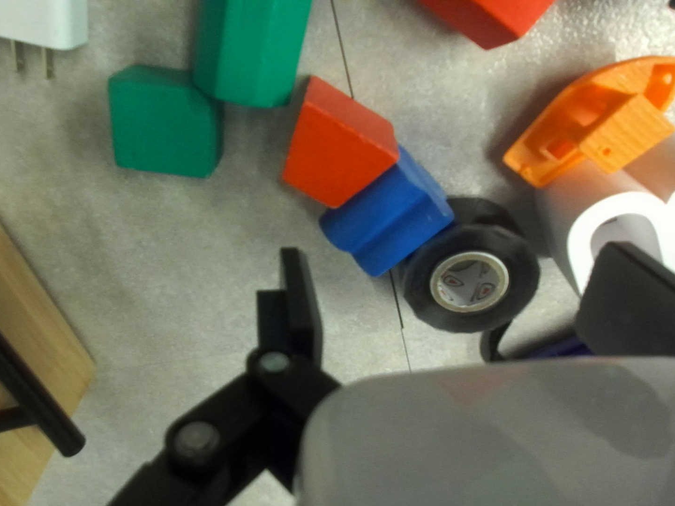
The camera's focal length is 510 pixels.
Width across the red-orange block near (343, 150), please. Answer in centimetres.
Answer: 3.5 centimetres
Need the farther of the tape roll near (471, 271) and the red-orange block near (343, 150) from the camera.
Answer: the tape roll
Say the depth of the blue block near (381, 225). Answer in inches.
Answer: 7.8 inches
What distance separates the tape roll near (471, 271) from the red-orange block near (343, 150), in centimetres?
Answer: 8.2 centimetres
